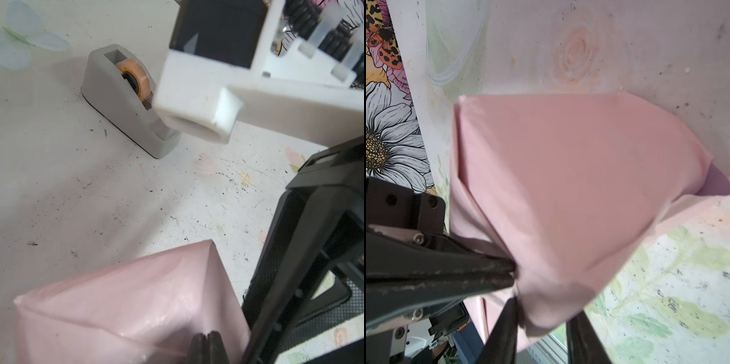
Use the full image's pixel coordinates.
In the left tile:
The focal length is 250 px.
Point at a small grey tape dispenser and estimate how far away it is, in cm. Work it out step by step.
Location: (122, 100)
Edge pixels: (112, 123), (151, 77)
Size in pixels = √((151 - 112)² + (123 - 77)²) = 60 px
True size ≈ 6.6 cm
Distance from the camera = focal length · true size / size in pixels = 250 · 6.6 / 60 = 27.5 cm
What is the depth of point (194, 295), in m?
0.102
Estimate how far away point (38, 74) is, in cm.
27.5
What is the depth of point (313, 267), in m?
0.081
